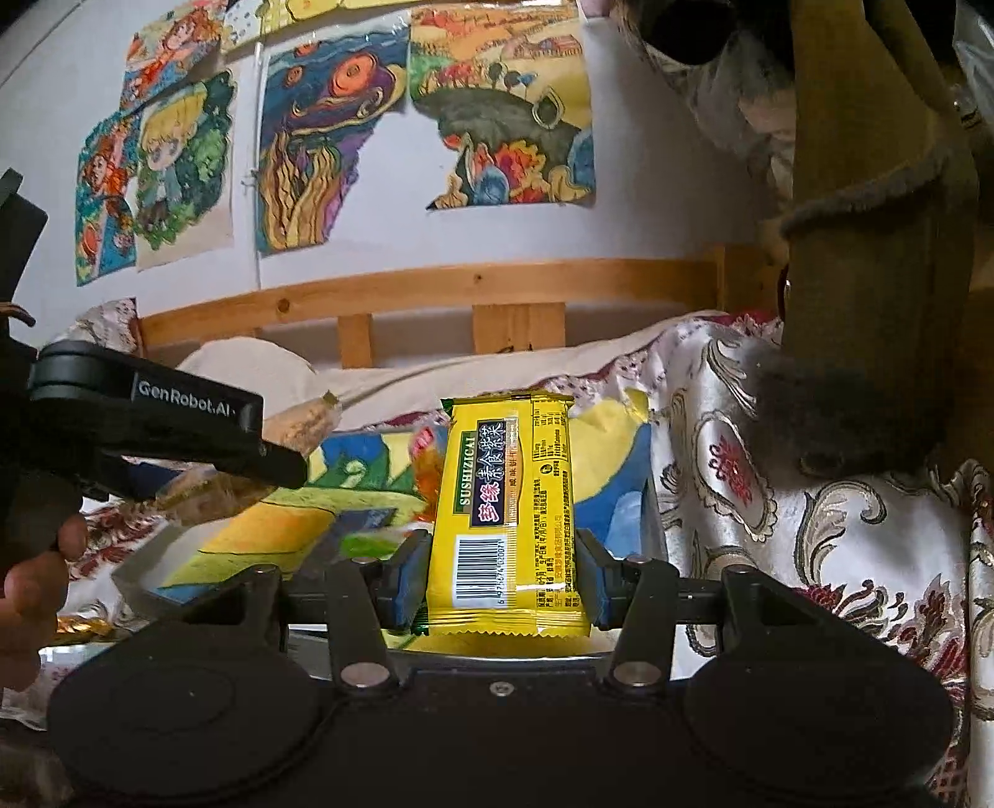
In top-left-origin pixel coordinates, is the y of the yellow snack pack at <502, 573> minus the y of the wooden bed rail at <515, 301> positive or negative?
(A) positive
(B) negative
A

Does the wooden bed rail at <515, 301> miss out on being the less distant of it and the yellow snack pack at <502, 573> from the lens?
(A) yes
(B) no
A

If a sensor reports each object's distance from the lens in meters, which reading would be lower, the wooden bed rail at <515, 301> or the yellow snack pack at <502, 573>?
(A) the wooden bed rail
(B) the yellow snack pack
B

